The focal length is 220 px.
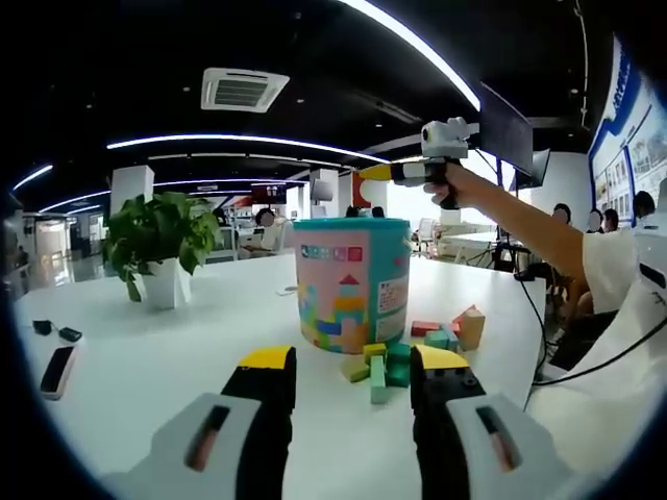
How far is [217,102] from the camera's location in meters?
1.880

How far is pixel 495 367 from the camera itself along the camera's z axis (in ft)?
0.781

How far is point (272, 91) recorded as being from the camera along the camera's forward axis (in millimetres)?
1924

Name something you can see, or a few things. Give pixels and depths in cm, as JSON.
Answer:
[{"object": "potted plant", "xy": [162, 245], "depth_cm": 35.4}, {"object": "round toy bucket", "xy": [352, 281], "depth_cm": 29.6}, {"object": "white table", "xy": [187, 344], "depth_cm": 29.1}]

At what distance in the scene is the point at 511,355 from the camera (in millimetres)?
252

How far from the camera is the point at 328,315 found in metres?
0.312

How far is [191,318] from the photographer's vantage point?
1.280 feet

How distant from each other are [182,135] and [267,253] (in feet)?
9.200

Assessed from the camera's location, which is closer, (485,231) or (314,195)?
(314,195)

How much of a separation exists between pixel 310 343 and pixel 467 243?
2.270m

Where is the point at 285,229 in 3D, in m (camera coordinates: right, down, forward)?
(-0.770, -0.295, 2.643)

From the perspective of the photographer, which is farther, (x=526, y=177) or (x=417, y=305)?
(x=526, y=177)

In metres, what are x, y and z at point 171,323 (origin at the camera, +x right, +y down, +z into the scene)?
(-0.385, 0.153, 0.349)

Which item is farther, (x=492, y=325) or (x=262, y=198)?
(x=262, y=198)

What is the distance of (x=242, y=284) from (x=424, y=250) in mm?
4384

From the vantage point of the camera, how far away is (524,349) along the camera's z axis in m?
0.256

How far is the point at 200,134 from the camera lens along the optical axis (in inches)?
110.81

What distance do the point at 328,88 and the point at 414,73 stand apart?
124.1 centimetres
